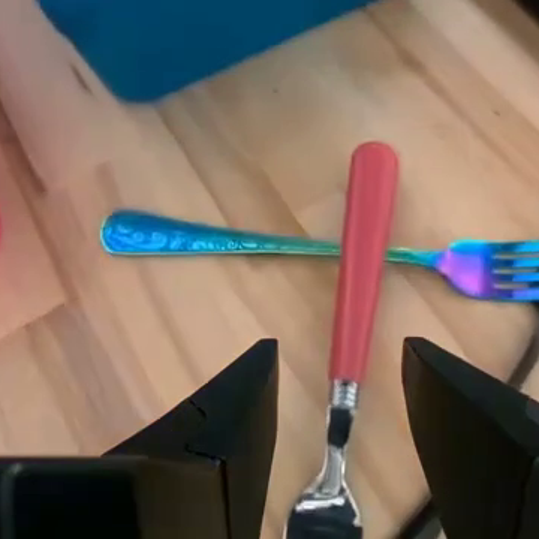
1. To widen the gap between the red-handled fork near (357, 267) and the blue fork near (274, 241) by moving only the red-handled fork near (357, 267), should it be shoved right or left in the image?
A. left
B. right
B. right
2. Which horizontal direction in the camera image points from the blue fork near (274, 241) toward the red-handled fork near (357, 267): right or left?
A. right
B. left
A. right
